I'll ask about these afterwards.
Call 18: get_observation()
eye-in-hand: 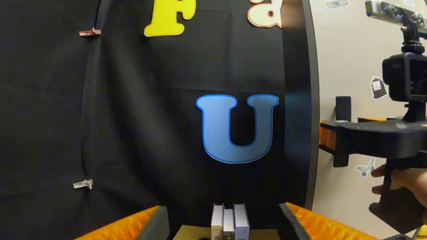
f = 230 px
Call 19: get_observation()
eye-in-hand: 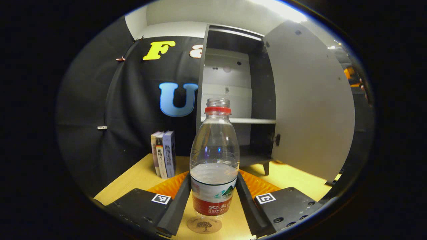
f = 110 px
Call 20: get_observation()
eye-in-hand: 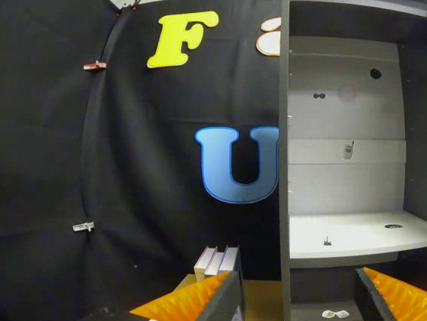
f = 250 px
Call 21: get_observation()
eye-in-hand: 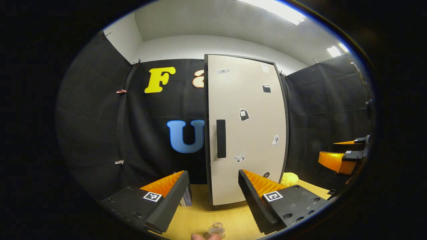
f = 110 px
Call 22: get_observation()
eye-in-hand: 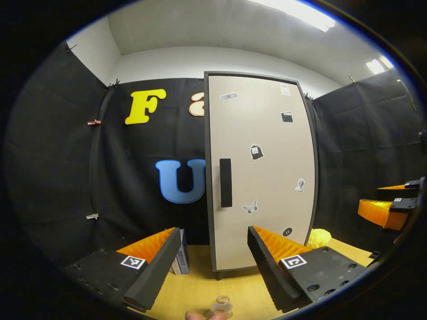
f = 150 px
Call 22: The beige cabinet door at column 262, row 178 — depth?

0.399 m

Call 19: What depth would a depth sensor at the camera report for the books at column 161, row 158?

0.414 m

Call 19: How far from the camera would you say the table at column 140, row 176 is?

0.380 m

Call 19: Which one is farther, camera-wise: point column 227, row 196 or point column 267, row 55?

point column 267, row 55

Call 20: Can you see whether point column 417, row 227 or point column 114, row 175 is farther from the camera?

point column 114, row 175

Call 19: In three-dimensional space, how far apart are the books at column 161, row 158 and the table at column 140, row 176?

0.197 m

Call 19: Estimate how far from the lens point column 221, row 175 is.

0.101 m

